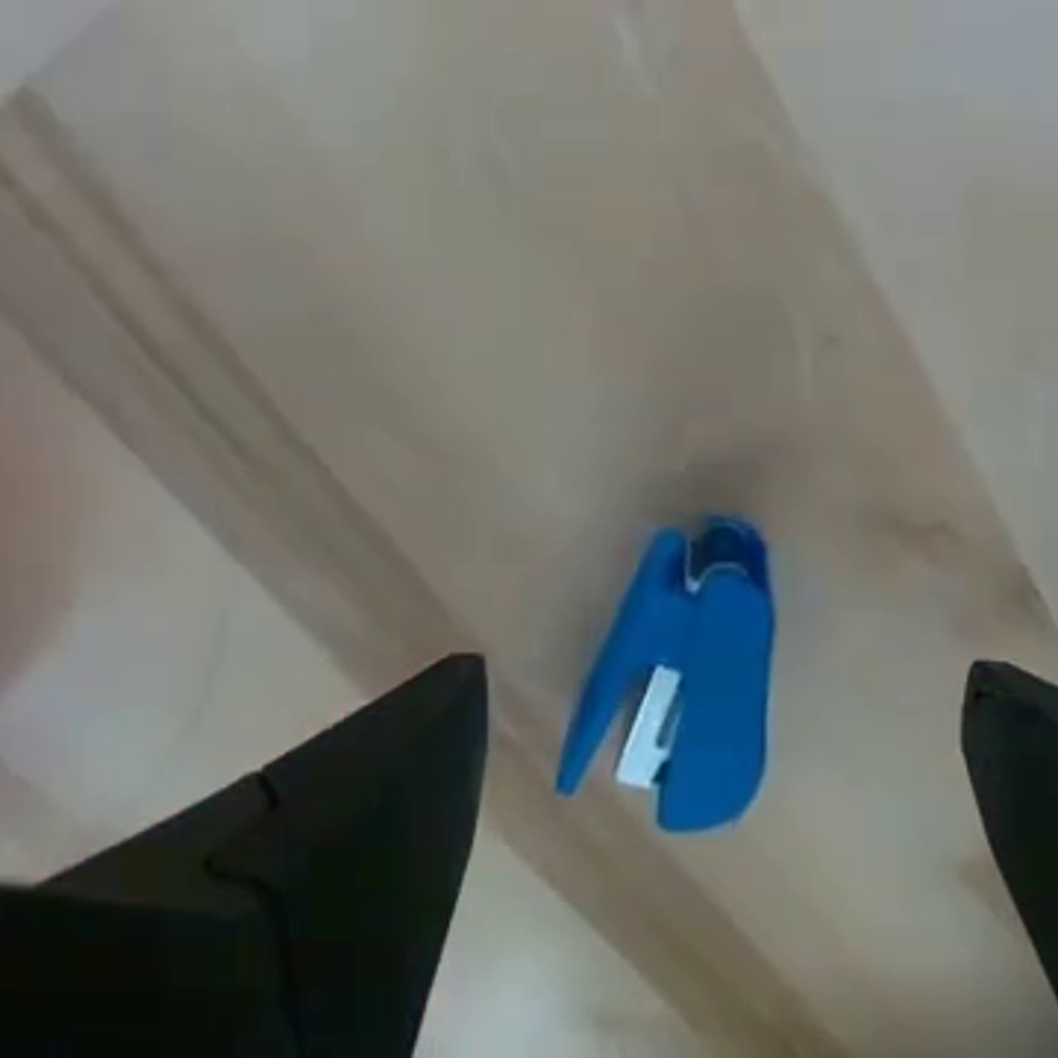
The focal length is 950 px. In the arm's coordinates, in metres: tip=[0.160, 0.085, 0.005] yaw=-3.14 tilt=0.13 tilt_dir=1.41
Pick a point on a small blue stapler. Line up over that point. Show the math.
Small blue stapler: at (692, 630)
Where the gripper would land: (734, 690)
Error right in the image ≈ -0.005 m
Error up in the image ≈ 0.007 m
Image right, in the arm's axes = (cos(yaw), sin(yaw)) = (cos(-3.14), sin(-3.14)) = (-1.000, -0.002)
Image up, in the arm's axes = (-sin(yaw), cos(yaw)) = (0.002, -1.000)
Move = error right × image right + error up × image up = -0.005 × (-1.000, -0.002) + 0.007 × (0.002, -1.000) = (0.005, -0.007) m
Target = tip + move = (0.160, 0.085) + (0.005, -0.007) = (0.165, 0.078) m
Length of the move = √(0.005² + (-0.007)²) = 0.009 m
Already lined up (within 0.02 m)? 0.009 < 0.02, so yes
